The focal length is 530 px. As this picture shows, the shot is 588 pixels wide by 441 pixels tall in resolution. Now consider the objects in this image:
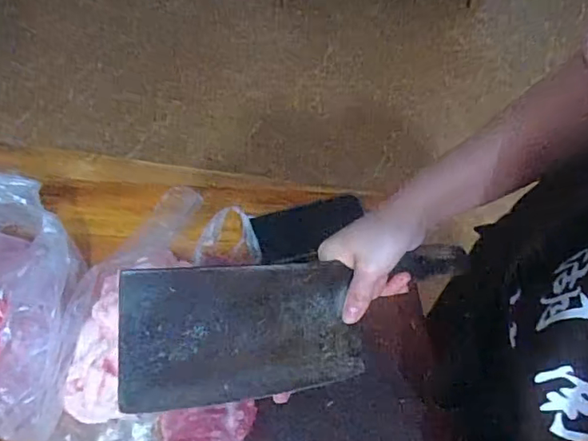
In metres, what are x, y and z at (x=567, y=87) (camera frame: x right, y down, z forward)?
(0.199, -0.096, 0.381)

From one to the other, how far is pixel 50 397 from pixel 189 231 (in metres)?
0.249

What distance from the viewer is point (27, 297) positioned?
546mm

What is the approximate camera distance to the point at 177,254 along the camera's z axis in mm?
673

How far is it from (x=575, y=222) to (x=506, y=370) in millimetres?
124

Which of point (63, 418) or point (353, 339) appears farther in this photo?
point (63, 418)

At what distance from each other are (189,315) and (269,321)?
0.063 m

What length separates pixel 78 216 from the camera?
701 mm

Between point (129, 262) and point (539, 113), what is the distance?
18.00 inches

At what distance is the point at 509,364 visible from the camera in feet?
1.194

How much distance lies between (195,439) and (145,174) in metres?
0.678

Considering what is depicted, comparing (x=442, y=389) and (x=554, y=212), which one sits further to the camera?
(x=442, y=389)

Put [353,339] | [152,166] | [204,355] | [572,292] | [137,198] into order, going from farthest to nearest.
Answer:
[152,166] > [137,198] > [353,339] > [204,355] > [572,292]

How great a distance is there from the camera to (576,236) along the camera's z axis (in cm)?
30.2

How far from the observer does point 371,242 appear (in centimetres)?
42.2

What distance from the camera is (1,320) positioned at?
54.5 cm

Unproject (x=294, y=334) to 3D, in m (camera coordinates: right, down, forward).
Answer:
(0.001, 0.092, 0.423)

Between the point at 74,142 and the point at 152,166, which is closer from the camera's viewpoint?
the point at 152,166

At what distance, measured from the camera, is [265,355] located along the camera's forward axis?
415mm

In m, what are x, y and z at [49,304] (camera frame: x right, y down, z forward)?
(-0.251, 0.087, 0.548)

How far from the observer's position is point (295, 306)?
420 mm

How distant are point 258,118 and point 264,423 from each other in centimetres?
132.9

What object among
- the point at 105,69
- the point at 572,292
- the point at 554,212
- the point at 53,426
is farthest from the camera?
the point at 105,69
